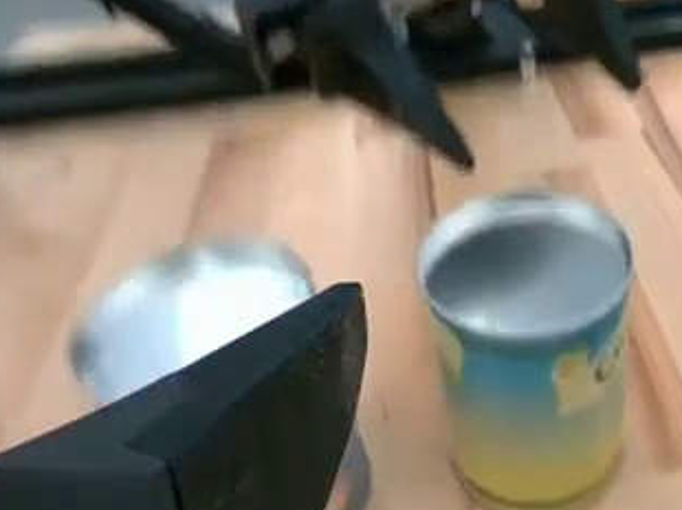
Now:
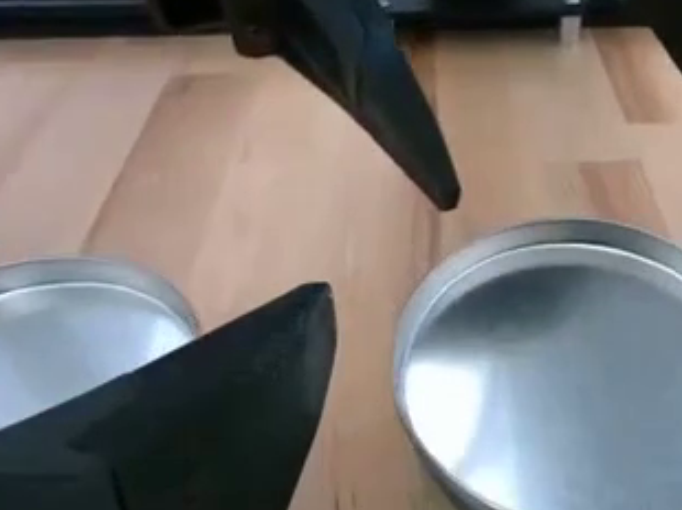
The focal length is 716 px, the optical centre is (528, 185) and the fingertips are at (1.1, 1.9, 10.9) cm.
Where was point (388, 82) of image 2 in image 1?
[422, 106]
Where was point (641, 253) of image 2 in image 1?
[565, 209]
